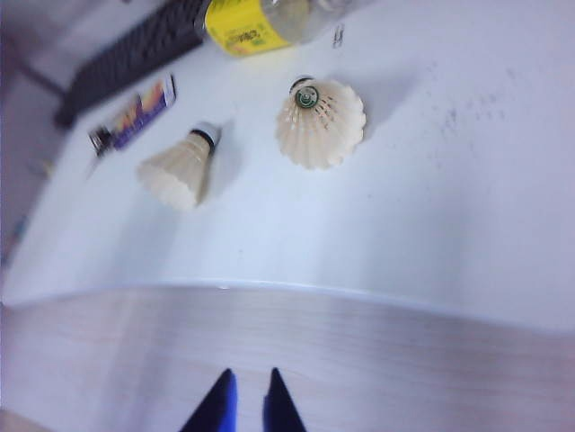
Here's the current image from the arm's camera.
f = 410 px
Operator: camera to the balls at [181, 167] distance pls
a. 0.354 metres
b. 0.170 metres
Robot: a
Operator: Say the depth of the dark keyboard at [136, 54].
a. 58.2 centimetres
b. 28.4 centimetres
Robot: a
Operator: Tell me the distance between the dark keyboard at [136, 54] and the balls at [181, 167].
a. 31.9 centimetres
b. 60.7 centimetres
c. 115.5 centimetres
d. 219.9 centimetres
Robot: a
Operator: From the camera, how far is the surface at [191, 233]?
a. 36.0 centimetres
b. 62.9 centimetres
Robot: a
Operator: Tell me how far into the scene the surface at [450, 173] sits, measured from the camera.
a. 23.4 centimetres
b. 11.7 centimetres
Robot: a
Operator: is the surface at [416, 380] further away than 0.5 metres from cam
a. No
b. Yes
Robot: a
